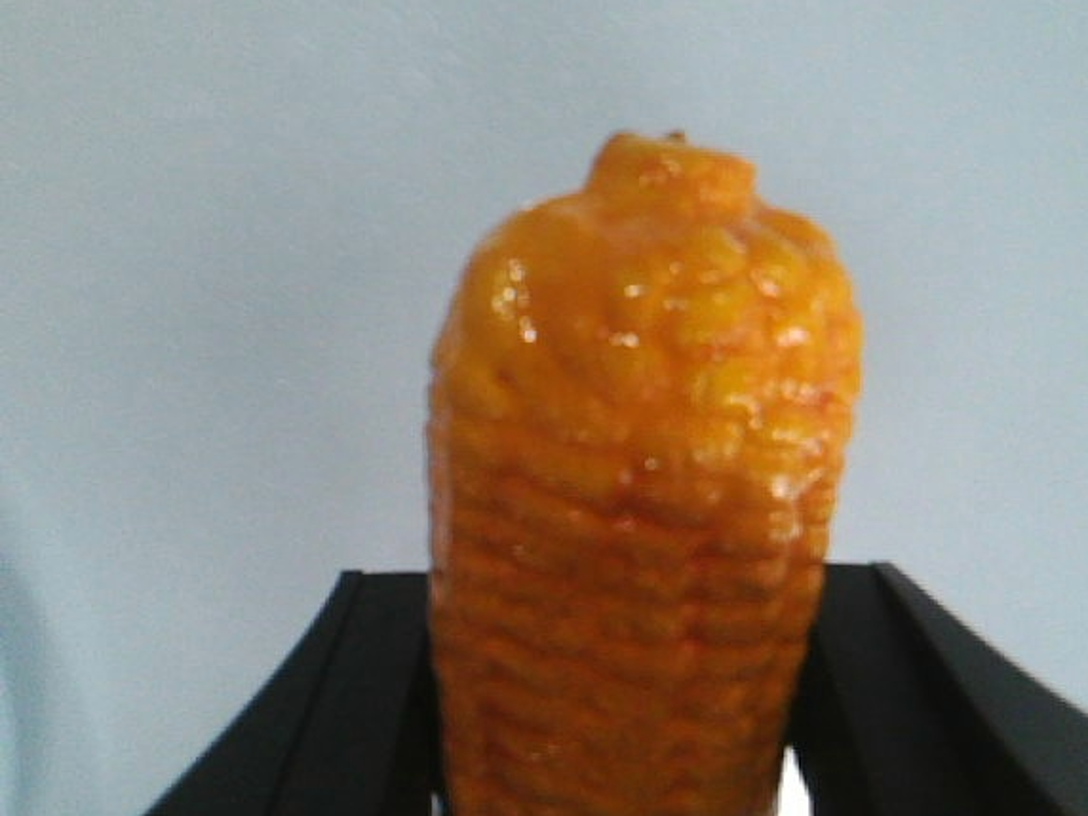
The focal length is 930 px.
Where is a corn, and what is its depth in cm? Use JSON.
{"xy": [643, 358], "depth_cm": 7.9}
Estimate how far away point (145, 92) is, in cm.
20.3
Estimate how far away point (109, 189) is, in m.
0.204
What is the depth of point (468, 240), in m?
0.205
